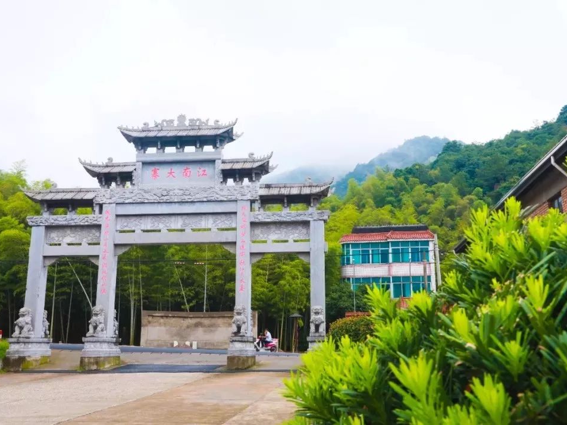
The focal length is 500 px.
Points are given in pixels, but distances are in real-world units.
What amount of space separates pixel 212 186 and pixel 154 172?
6.55 ft

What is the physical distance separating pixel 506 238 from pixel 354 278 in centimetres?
2838

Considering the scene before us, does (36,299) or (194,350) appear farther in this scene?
(194,350)

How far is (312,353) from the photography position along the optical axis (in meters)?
1.54

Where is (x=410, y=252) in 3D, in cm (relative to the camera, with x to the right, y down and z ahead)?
(731, 233, 2888)

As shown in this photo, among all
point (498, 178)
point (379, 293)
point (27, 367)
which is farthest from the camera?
point (498, 178)

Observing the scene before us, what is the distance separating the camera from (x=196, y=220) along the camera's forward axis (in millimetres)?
14760

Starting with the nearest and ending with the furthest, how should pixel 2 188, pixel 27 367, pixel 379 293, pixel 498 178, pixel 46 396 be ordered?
pixel 379 293, pixel 46 396, pixel 27 367, pixel 2 188, pixel 498 178

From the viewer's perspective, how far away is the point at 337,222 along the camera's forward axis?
116ft

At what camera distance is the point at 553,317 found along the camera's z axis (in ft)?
3.66

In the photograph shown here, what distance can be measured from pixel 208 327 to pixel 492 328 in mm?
24061

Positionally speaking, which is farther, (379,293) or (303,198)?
(303,198)

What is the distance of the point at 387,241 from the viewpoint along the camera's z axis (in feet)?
96.0

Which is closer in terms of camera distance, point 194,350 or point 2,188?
point 194,350

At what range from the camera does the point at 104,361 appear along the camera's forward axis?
44.9 feet

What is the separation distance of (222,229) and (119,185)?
3.69 m

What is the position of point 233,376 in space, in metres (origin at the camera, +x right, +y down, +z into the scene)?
(-1.08, 3.55, 10.87)

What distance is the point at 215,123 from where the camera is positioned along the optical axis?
1534 cm

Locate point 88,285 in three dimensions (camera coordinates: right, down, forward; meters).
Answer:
(-9.66, 3.62, 24.97)

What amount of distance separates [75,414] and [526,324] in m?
5.73

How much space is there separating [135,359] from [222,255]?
1155 cm

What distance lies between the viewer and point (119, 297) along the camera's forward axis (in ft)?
82.9

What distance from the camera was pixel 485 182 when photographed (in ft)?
148
